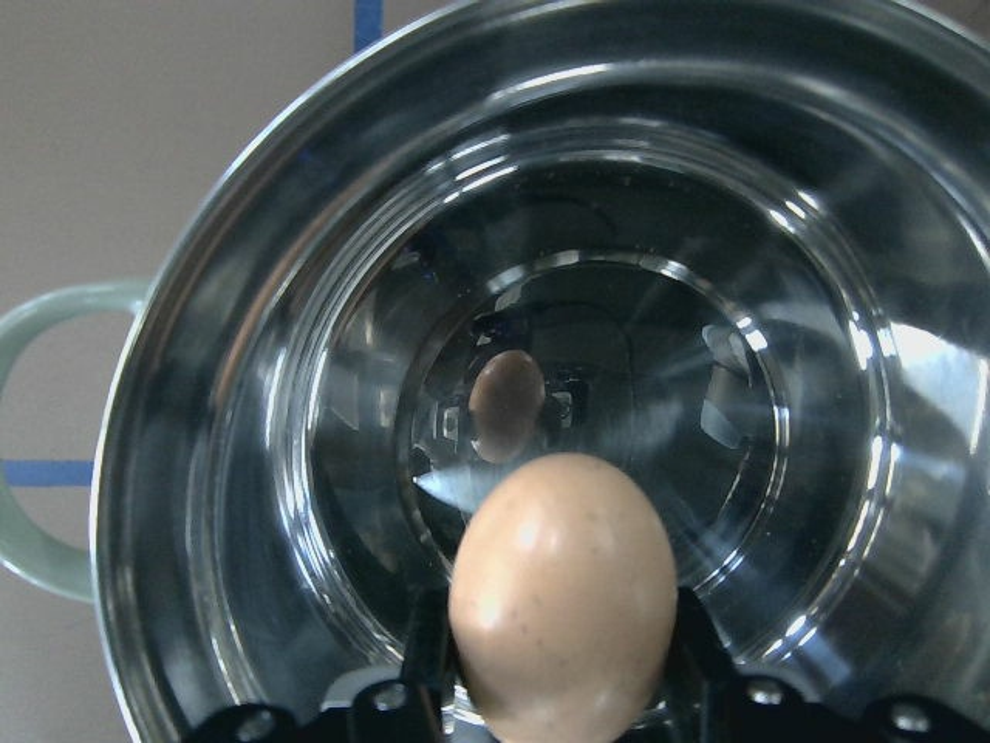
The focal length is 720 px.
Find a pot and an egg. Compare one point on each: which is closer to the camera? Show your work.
Pot: pixel (716, 208), depth ≈ 21.5 cm
Egg: pixel (562, 610), depth ≈ 12.4 cm
Compare the depths: 12.4 < 21.5
Answer: egg
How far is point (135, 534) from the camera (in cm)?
15.0
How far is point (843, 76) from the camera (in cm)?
15.4
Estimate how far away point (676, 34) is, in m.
0.15
